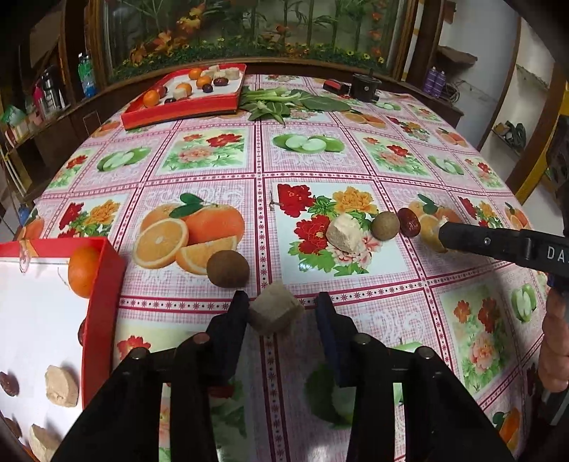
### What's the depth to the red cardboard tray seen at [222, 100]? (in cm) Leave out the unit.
26

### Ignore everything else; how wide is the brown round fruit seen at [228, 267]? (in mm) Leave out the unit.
25

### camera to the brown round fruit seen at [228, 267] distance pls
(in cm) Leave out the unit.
12

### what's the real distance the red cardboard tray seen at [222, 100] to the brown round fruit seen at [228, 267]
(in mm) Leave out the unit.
269

